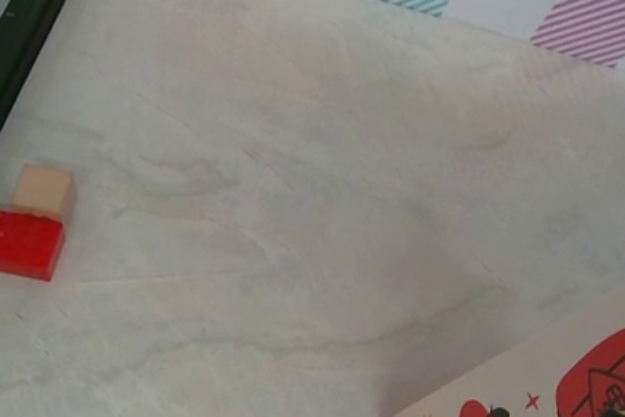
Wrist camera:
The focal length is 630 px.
[request] Judging by the image, how wide do you think the tan cube at pixel x=44, y=190 is?
[reply] 33 mm
[request] What's the depth to the small red block at pixel x=4, y=241?
[reply] 365 mm
[request] What is the true 3D distance from the tan cube at pixel x=44, y=190 to the small red block at pixel x=4, y=241?
[reply] 38 mm
[request] Tell me how far into the scene the tan cube at pixel x=44, y=190 sits, measured from the camera.
[reply] 377 mm
